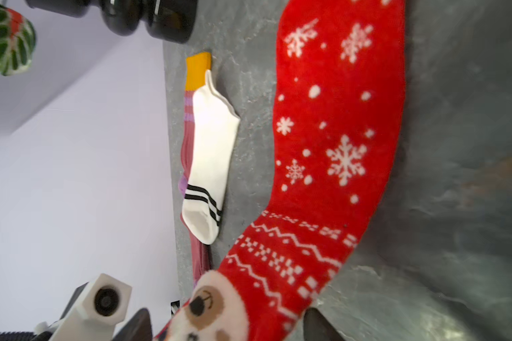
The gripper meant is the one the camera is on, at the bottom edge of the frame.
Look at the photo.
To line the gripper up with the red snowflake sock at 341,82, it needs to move six centimetres right.
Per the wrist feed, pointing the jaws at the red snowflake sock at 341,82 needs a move up.
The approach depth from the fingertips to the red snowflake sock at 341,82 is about six centimetres.
